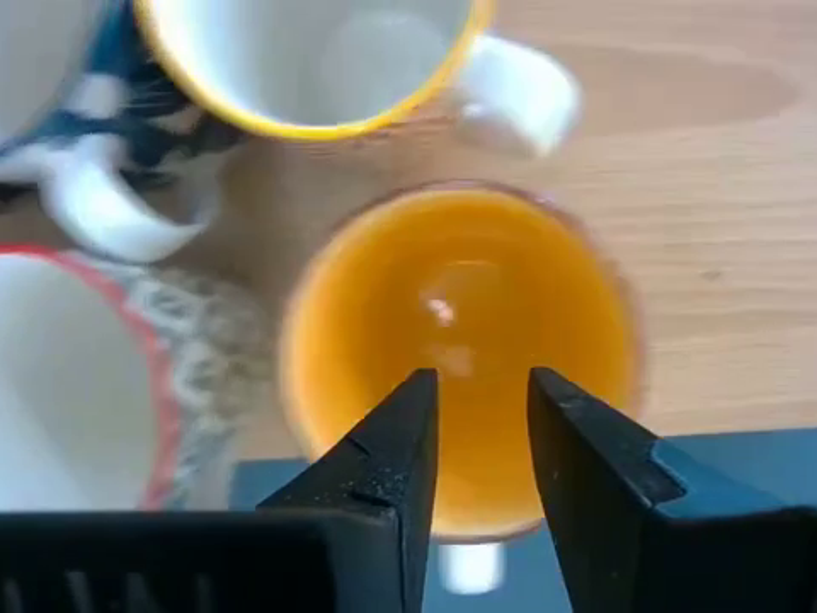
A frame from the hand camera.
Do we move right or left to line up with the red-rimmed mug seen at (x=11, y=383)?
left
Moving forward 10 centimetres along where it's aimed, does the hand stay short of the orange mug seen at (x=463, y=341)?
nope
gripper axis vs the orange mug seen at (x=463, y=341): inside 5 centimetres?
yep
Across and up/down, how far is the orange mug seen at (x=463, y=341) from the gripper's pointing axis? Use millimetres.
left 4 millimetres, down 21 millimetres
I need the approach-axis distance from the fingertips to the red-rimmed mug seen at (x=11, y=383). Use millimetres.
38 millimetres
